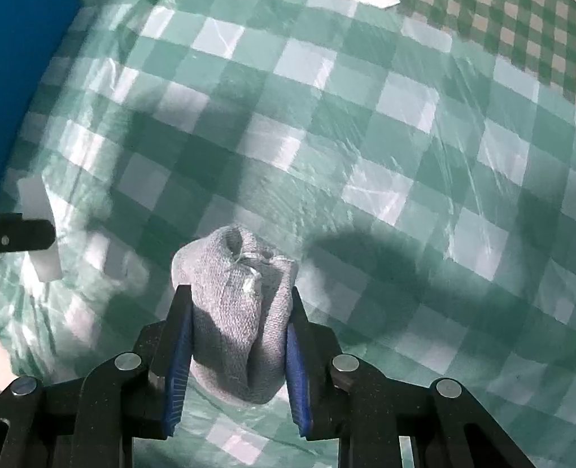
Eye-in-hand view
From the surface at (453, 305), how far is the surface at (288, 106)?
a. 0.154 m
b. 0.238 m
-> a. 0.154 m
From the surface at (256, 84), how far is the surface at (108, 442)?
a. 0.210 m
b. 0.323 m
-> a. 0.210 m
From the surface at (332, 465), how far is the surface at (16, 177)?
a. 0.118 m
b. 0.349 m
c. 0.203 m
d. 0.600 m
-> b. 0.349 m
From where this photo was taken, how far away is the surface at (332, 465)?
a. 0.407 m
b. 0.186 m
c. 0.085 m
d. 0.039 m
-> b. 0.186 m
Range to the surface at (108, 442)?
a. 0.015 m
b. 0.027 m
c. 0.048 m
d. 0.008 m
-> c. 0.048 m
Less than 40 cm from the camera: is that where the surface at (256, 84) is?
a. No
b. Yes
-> b. Yes
